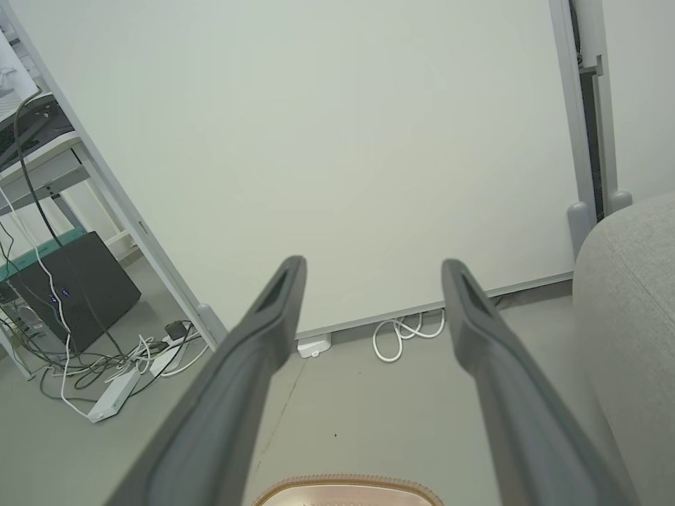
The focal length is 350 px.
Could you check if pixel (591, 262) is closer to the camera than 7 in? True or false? False
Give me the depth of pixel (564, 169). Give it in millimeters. Roughly 629 mm
